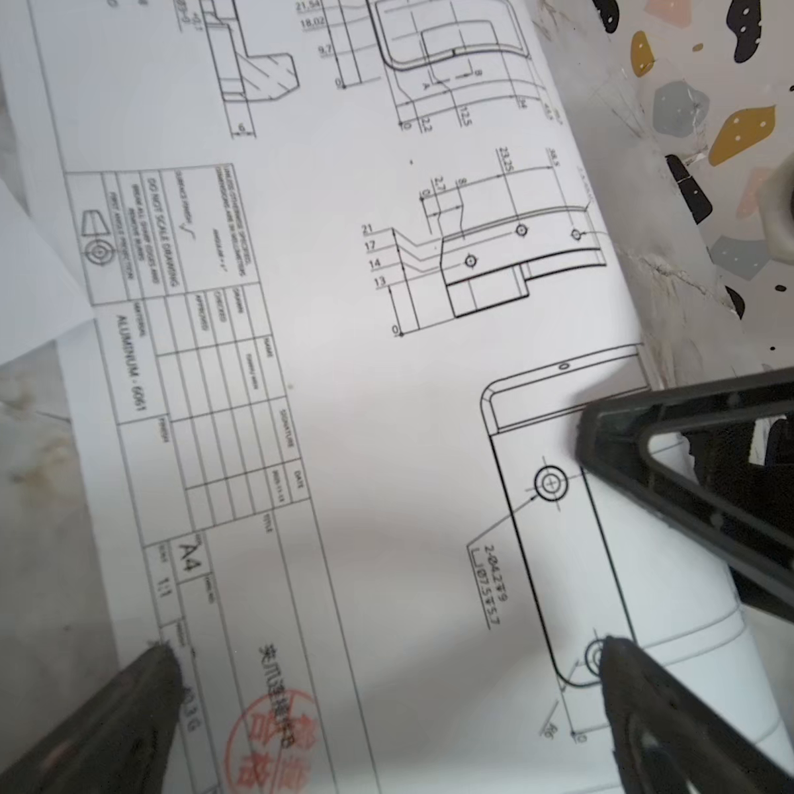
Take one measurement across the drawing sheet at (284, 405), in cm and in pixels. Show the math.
Physical size: about 15.2 cm
Endpoints: (78, 447), (639, 335)
Apparent size = sqrt((639 - 78)^2 + (447 - 335)^2) = 572 px
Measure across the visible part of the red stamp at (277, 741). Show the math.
Physical size: about 2.1 cm
Endpoints: (227, 741), (318, 741)
Apparent size = 318 - 227 = 91 px
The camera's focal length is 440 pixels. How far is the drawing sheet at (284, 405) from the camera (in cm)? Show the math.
Distance from the camera = focal length * physical size / apparent size = 440 * 15.2 / 572 = 11.7 cm
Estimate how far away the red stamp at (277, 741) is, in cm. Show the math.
Distance from the camera = focal length * physical size / apparent size = 440 * 2.1 / 91 = 10.2 cm
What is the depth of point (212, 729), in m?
0.10
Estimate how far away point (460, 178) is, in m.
0.14
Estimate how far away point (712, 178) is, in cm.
33.5
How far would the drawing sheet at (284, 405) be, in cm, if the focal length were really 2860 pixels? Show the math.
Distance from the camera = focal length * physical size / apparent size = 2860 * 15.2 / 572 = 76.0 cm
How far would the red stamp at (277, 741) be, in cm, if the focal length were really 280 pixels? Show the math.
Distance from the camera = focal length * physical size / apparent size = 280 * 2.1 / 91 = 6.5 cm
